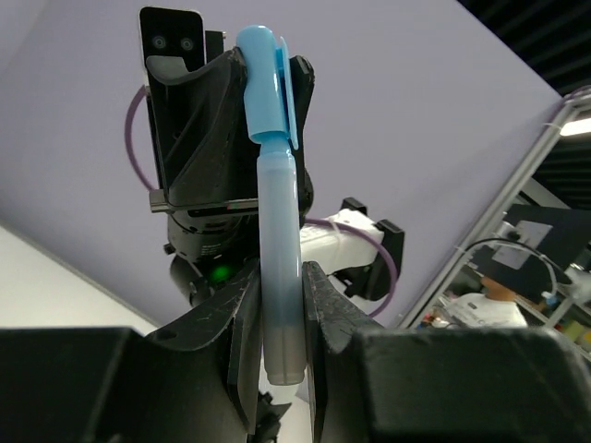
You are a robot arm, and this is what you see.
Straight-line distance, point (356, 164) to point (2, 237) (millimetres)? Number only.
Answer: 712
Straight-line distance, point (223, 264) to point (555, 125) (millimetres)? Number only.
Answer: 811
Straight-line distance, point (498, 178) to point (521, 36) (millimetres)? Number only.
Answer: 2253
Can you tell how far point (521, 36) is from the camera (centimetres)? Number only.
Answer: 240.1
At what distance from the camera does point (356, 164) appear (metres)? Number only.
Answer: 0.775
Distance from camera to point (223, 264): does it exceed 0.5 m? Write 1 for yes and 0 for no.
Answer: 0
